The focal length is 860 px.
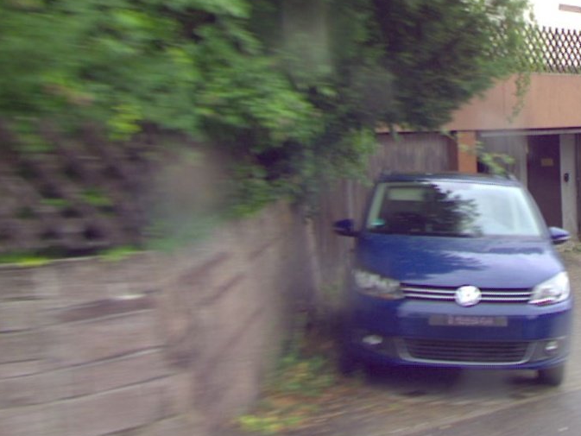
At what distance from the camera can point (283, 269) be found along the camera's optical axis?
25.1 feet

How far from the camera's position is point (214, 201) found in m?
5.59

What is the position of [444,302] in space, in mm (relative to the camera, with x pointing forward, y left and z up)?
(5826, -1062, -560)

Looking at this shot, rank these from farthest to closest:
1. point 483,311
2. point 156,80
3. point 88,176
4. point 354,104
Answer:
point 354,104, point 483,311, point 156,80, point 88,176

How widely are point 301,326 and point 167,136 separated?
12.7 ft

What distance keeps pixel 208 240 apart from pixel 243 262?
2.09 ft

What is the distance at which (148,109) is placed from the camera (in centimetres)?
419

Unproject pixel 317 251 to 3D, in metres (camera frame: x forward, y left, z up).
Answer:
(10.10, -0.33, -0.38)

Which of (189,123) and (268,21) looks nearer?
(189,123)

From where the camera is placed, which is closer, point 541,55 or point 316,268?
point 316,268

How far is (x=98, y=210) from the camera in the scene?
13.1ft

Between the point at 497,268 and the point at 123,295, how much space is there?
2913 mm

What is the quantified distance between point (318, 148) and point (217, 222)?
3164 millimetres

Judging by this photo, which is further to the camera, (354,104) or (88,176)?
(354,104)

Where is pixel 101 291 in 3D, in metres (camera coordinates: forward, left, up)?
(3.97, 0.82, -0.31)

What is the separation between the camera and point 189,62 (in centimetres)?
535

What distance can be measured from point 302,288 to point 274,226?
3.64 ft

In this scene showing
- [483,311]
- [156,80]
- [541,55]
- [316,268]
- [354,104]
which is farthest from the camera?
[541,55]

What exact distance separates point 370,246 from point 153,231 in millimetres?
2432

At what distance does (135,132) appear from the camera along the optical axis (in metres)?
4.08

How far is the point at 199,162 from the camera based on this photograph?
5.35 m

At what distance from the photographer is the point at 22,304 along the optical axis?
3798mm

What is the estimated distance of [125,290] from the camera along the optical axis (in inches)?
160
